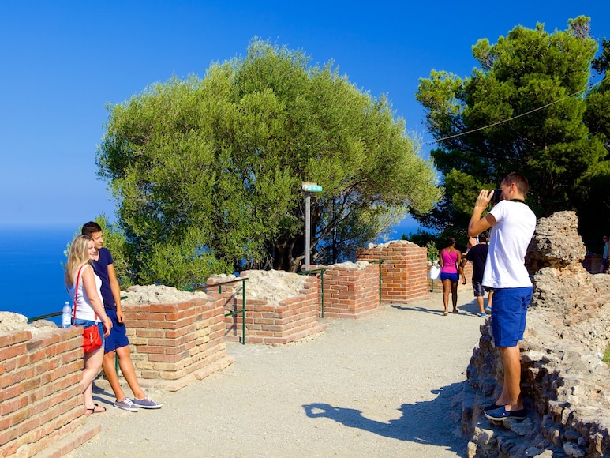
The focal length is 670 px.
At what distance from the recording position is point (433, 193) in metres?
19.9

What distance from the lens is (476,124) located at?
23192 mm

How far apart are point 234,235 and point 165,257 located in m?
1.77

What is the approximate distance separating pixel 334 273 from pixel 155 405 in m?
6.41

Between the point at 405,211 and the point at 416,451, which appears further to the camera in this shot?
the point at 405,211

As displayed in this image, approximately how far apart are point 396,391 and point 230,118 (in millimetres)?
11053

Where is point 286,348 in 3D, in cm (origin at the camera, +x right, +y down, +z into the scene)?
(-27, 167, 937)

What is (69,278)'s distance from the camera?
5684 millimetres

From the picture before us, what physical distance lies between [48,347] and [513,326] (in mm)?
3363

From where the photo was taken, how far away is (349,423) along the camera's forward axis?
5.99 metres

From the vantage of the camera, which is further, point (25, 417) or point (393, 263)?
point (393, 263)

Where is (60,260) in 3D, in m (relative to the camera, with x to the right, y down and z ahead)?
(-5.57, 0.73, 15.18)

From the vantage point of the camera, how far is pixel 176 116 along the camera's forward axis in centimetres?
1700

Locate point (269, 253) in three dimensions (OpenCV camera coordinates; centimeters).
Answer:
(-100, 70, 1889)

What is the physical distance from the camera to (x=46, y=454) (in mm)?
4757

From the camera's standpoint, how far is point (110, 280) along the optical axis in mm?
6047

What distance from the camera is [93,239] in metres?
5.96

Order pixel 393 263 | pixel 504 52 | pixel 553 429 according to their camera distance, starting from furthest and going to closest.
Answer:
pixel 504 52
pixel 393 263
pixel 553 429

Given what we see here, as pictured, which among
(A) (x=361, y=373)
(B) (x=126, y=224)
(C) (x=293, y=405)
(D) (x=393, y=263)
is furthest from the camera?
(B) (x=126, y=224)

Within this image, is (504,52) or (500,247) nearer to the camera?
(500,247)

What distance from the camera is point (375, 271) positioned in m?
13.1

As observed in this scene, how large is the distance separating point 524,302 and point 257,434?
8.11 ft

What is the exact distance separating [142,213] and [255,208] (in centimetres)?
288
